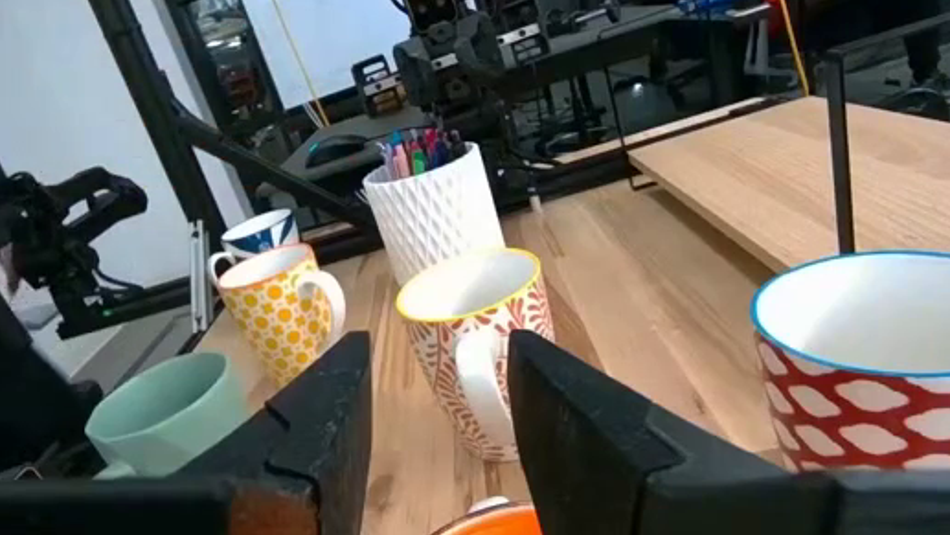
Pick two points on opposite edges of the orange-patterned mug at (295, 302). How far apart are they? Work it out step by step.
Real size ~ 8.8 cm
Endpoints: (245, 334), (334, 278)
Size in pixels = sqrt((334 - 245)**2 + (334 - 278)**2) = 105 px
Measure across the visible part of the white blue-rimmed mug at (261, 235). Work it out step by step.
Real size ~ 9.7 cm
Endpoints: (210, 260), (295, 220)
Size in pixels = sqrt((295 - 210)**2 + (260 - 220)**2) = 94 px
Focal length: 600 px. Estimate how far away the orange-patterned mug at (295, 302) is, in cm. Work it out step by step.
Depth = focal length * real size / size in pixels = 600 * 8.8 / 105 = 50.3 cm
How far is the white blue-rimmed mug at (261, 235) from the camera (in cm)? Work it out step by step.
Depth = focal length * real size / size in pixels = 600 * 9.7 / 94 = 61.9 cm
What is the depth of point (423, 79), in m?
0.52
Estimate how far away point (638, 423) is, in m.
0.07
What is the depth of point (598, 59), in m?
0.99
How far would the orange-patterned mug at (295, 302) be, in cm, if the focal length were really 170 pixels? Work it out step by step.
Depth = focal length * real size / size in pixels = 170 * 8.8 / 105 = 14.2 cm
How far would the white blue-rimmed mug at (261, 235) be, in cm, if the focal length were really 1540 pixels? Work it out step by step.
Depth = focal length * real size / size in pixels = 1540 * 9.7 / 94 = 158.9 cm
